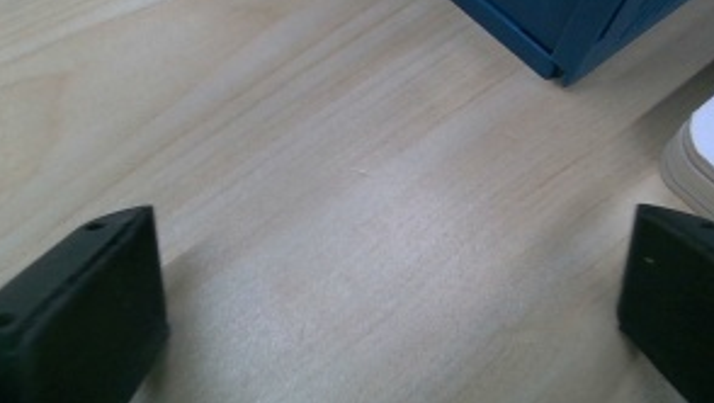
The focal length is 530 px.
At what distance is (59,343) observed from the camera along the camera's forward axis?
5.9 cm

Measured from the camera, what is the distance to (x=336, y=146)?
119 mm

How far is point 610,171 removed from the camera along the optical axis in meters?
0.118

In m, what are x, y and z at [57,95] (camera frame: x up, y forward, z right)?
(0.025, 0.123, -0.072)

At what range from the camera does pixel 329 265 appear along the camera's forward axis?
4.20 inches

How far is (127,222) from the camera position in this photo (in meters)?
0.078

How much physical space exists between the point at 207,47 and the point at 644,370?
0.119m

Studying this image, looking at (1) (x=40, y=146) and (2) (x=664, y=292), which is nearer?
(2) (x=664, y=292)

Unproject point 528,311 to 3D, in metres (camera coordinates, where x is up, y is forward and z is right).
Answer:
(-0.022, 0.104, 0.033)

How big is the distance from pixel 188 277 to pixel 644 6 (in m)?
0.112

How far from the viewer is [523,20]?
0.409ft

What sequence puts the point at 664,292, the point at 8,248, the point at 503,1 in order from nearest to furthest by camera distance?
1. the point at 664,292
2. the point at 8,248
3. the point at 503,1

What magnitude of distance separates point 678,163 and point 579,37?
0.034m

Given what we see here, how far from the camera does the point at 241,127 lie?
4.75 inches

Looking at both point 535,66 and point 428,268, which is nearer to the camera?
point 428,268

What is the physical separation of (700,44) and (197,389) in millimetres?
143

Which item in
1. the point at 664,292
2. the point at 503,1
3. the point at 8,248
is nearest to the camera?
the point at 664,292

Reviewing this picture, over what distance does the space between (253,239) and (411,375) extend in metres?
0.041

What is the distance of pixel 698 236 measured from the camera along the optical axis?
7.7 centimetres

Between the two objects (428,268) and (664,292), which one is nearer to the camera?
(664,292)

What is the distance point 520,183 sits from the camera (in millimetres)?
116

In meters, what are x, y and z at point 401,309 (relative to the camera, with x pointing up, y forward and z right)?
(-0.021, 0.103, 0.009)
